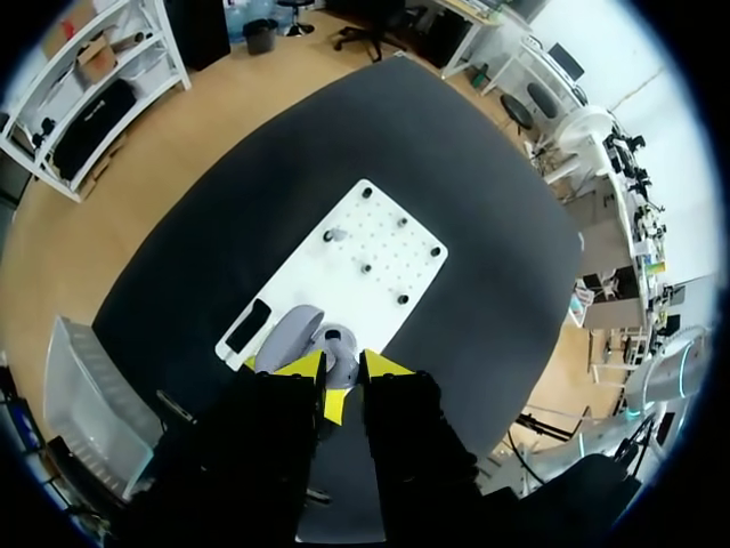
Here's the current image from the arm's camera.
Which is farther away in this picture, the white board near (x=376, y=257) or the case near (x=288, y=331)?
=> the white board
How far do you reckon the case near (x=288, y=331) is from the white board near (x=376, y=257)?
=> around 0.207m
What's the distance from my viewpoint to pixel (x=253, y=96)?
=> around 1.147m
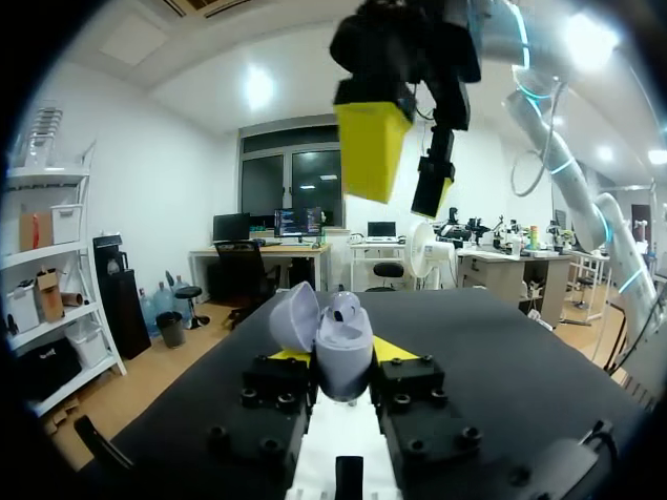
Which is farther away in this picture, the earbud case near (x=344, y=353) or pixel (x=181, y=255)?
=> pixel (x=181, y=255)
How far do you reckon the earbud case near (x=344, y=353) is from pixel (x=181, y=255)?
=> around 2.796m
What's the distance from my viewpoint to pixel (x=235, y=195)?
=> around 3.170m
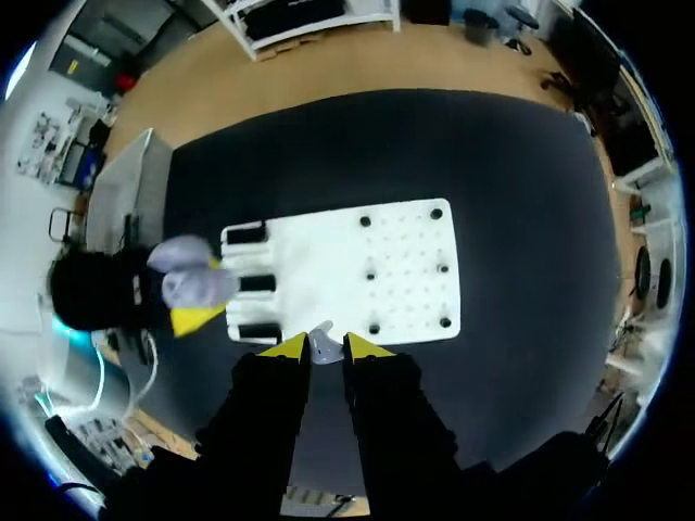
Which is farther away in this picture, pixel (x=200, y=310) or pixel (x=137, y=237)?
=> pixel (x=137, y=237)
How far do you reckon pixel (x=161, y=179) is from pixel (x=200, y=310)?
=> around 0.375m
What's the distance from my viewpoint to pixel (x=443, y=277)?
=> around 0.232m
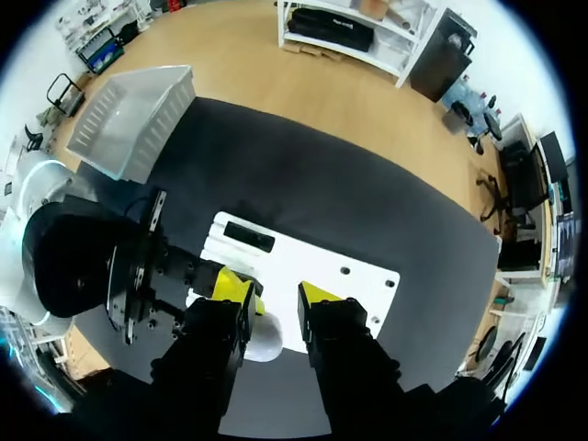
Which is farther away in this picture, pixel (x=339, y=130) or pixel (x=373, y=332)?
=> pixel (x=339, y=130)
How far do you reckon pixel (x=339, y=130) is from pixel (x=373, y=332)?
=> around 1.189m
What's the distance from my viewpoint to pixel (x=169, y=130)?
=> around 0.300m
